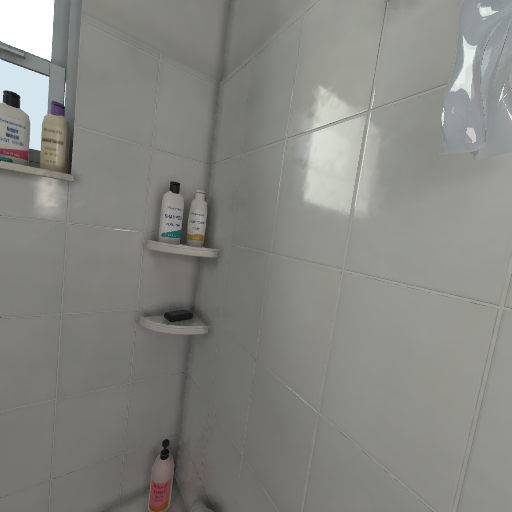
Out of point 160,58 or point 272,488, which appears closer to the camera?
point 272,488

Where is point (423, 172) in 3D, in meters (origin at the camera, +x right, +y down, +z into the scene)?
(0.224, -0.112, 0.335)

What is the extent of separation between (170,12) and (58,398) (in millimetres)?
1213

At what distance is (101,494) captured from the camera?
33.94 inches

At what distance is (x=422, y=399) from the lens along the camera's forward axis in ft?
1.055

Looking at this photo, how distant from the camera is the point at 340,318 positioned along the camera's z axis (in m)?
0.427

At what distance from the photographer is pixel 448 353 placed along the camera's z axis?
30.2 cm

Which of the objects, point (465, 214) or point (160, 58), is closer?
point (465, 214)

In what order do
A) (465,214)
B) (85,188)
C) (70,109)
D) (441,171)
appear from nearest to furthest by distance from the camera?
1. (465,214)
2. (441,171)
3. (85,188)
4. (70,109)

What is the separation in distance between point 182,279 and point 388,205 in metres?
0.727

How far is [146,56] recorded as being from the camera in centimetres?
74.1

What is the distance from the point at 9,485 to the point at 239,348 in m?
0.770

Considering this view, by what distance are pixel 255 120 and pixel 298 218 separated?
0.338 m

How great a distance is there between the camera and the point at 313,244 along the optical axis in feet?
1.592

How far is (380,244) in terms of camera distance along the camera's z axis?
378 millimetres

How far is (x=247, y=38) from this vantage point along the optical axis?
74.7 centimetres

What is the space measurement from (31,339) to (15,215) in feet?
1.106

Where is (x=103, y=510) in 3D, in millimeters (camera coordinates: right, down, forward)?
(-531, 886, 873)

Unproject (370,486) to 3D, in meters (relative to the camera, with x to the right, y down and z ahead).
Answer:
(0.169, 0.340, 0.370)

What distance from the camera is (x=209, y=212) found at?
885mm

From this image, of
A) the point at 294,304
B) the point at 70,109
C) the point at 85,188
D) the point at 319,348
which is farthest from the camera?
the point at 70,109

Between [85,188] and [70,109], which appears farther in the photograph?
[70,109]

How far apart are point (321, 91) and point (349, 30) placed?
9.8 cm
